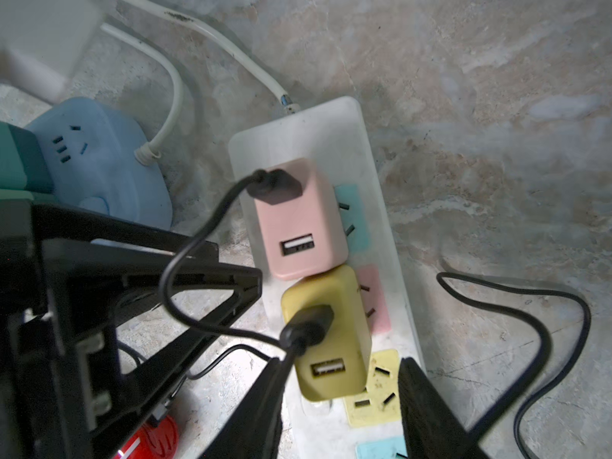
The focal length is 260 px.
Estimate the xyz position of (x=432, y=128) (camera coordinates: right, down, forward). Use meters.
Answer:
(0.081, -0.060, 0.154)

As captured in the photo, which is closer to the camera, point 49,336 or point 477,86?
point 49,336

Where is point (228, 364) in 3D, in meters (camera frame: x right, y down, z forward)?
(-0.051, 0.084, 0.181)

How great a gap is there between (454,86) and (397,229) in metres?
0.091

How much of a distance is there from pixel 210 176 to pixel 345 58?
11.7 cm

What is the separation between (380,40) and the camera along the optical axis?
163 mm

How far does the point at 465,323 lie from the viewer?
0.149 m

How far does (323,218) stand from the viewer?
3.71 inches

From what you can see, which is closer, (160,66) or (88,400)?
(88,400)

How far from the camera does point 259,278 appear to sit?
137 mm

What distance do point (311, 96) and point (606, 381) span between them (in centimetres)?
24.1

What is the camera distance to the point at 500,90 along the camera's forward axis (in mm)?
145

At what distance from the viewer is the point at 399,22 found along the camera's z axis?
0.160 metres

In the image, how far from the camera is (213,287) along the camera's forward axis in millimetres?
118

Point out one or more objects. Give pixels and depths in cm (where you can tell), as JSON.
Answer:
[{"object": "pink charger", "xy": [300, 223], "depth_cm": 9.4}, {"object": "white power strip", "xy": [319, 131], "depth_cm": 14.1}, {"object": "yellow charger", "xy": [327, 338]}, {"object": "light-blue socket cube", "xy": [100, 159], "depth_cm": 17.1}]

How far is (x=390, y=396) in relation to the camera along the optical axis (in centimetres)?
13.1

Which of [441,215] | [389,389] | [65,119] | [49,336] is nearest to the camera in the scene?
[49,336]

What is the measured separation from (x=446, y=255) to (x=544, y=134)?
0.293ft
